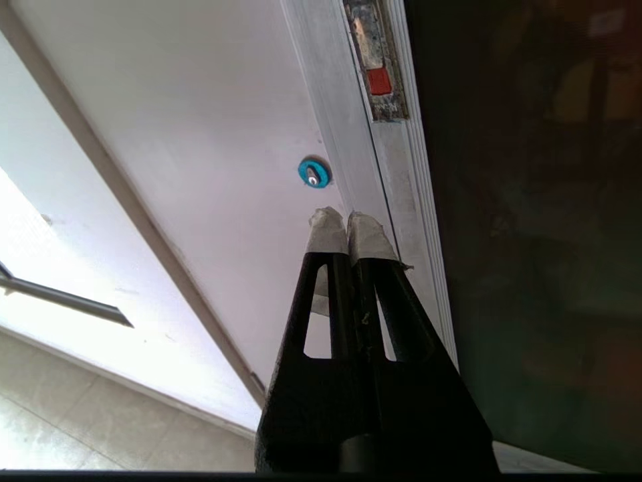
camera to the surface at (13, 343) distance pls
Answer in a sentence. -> The distance between the lens and the surface at (13, 343) is 248.6 centimeters.
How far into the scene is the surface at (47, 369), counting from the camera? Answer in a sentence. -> The z-distance from the camera to the surface at (47, 369) is 225.4 centimeters.
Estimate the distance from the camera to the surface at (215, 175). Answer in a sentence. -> From the viewpoint of this photo, the surface at (215, 175) is 76.9 centimeters away.
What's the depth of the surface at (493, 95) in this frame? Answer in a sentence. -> The camera sees the surface at (493, 95) at a depth of 25.6 centimeters.
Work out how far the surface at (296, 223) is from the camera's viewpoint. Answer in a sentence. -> The surface at (296, 223) appears at a camera distance of 75.7 centimeters.
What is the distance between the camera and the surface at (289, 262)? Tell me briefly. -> The surface at (289, 262) sits 84.6 centimeters from the camera.
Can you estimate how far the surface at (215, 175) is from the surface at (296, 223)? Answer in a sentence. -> A string stretched from the surface at (296, 223) to the surface at (215, 175) would measure 17.1 centimeters.
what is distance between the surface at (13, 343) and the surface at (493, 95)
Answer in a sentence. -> The 3D distance between the surface at (13, 343) and the surface at (493, 95) comes to 302.9 centimeters.
